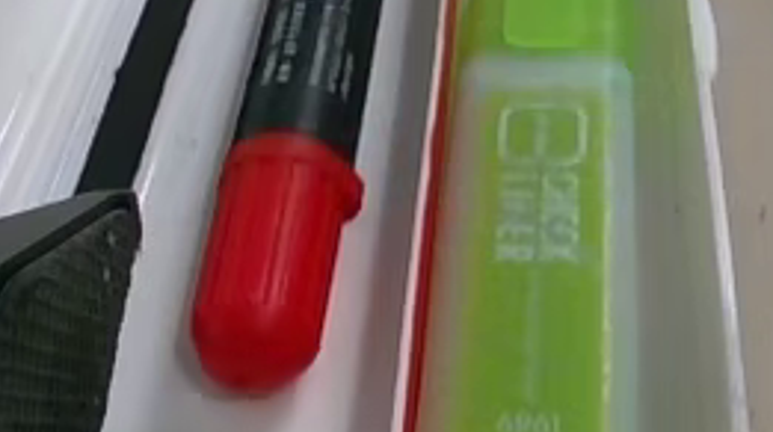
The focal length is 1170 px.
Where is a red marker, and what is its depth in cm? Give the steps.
Pixel: (291, 187)
Edges: (250, 75), (362, 105)
Size in the image = sqrt((362 - 250)^2 + (105 - 75)^2) = 116 px
True size ≈ 1.7 cm
Distance from the camera = focal length * true size / size in the image = 1170 * 1.7 / 116 = 17.1 cm
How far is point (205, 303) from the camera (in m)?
0.148
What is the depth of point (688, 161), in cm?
16.7
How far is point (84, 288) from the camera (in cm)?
9.0
